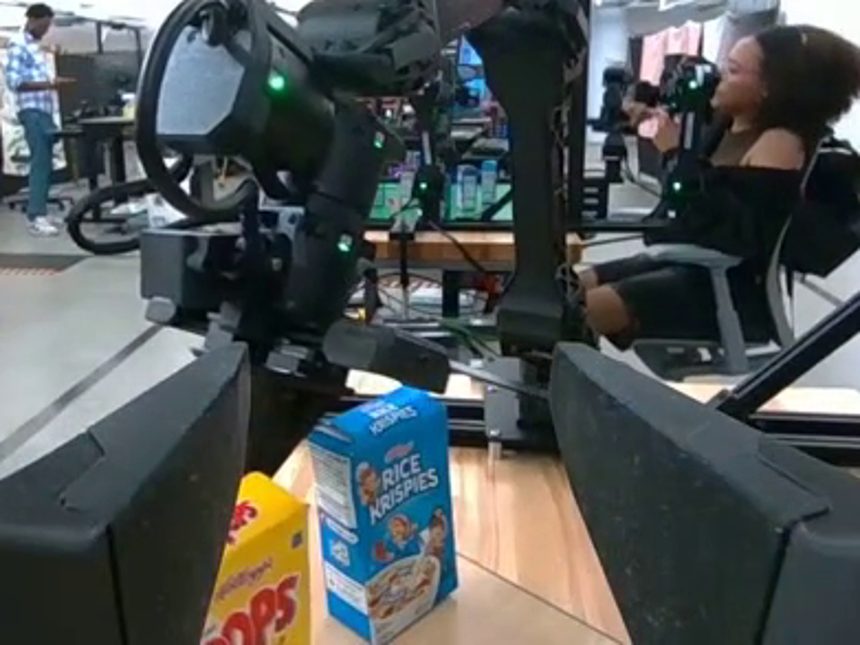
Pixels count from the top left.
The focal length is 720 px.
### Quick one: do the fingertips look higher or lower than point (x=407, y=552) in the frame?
higher

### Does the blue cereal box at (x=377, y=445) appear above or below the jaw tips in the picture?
below

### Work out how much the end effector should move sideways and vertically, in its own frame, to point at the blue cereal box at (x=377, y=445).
6 millimeters right, 177 millimeters down

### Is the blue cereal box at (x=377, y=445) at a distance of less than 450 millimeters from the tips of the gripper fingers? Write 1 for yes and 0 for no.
1

